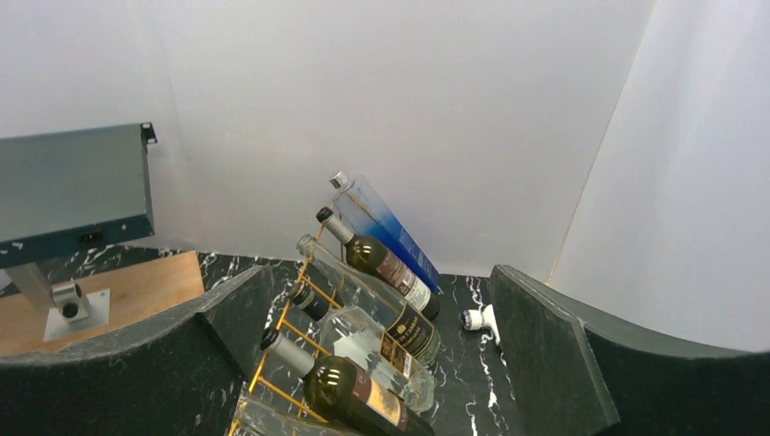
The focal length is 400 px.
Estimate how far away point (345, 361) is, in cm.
49.2
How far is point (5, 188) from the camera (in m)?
0.544
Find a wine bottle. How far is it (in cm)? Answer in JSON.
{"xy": [370, 256], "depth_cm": 68.0}
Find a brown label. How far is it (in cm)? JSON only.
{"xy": [412, 331], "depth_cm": 63.2}
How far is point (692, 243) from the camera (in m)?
0.419
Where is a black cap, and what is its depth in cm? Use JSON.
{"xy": [324, 213], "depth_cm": 65.6}
